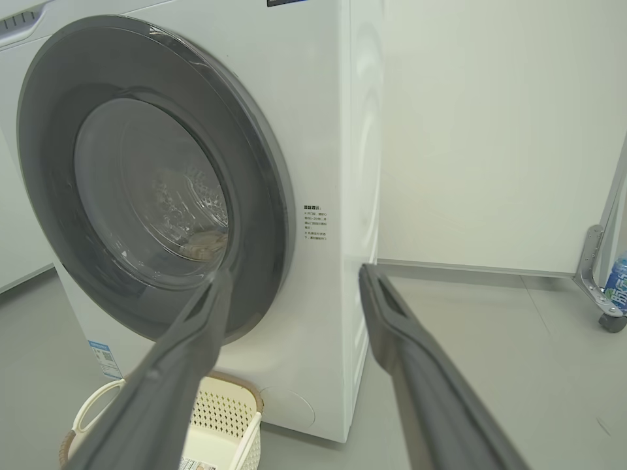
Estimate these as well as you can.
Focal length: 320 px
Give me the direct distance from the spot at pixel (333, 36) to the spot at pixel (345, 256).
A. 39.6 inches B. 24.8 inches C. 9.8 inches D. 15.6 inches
C.
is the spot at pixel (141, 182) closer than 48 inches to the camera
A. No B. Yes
B.
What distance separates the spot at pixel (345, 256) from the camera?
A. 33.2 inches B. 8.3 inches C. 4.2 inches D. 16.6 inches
D.
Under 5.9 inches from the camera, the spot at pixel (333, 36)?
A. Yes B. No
B.
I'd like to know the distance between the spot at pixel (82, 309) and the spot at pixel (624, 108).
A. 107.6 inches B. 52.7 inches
B.
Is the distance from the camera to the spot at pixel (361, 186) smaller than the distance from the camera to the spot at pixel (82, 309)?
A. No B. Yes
B.
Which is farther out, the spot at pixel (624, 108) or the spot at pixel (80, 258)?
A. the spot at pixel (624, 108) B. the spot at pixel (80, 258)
A.
